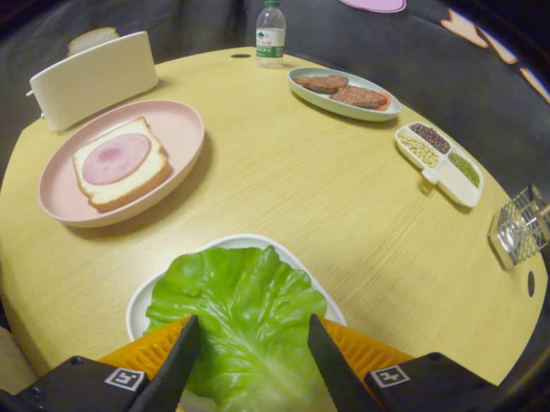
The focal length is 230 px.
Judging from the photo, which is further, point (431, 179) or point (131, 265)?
point (431, 179)

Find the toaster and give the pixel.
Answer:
(95, 79)

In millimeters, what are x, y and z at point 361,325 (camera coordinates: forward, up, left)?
(160, -112, -75)

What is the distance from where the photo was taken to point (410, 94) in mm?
442

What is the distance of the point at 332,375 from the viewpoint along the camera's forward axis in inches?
3.12

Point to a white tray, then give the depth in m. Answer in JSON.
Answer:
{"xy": [140, 310], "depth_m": 0.138}

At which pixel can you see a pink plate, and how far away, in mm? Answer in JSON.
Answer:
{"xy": [169, 129], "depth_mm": 252}

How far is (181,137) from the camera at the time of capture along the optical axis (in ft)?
0.800

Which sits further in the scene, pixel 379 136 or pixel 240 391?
pixel 379 136

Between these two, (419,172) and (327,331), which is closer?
(327,331)

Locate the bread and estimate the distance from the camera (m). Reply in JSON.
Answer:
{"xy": [121, 165], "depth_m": 0.190}

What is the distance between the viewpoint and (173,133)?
24.9cm

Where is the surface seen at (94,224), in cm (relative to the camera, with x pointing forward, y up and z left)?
(15.5, -1.3, 15.5)

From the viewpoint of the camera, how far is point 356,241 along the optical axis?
21.0cm

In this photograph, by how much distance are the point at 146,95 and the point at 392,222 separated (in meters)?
0.471

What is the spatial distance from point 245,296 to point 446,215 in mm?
264

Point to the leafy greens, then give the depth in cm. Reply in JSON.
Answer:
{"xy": [243, 322], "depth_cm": 12.6}

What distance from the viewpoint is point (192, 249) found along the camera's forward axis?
183 millimetres

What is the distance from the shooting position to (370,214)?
229mm

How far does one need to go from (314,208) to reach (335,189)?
3.9 cm

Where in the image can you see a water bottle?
(271, 34)

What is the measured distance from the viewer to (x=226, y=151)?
0.876ft

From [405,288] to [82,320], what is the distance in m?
0.304
